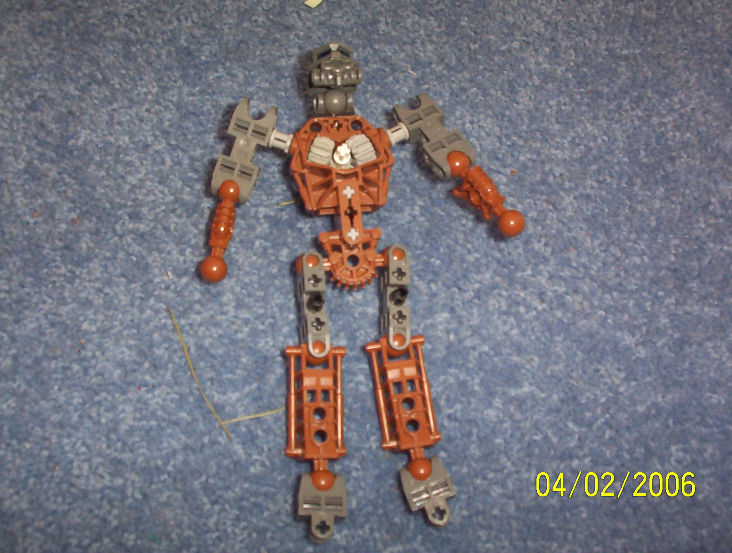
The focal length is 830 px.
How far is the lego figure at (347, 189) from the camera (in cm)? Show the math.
Opposite edges: (429, 97), (315, 538)
Actual span ≈ 16.9 cm
Span in pixels = √((429 − 315)² + (538 − 97)²) = 455 px
Distance = focal length × actual span ÷ span in pixels = 830 × 16.9 ÷ 455 = 30.8 cm
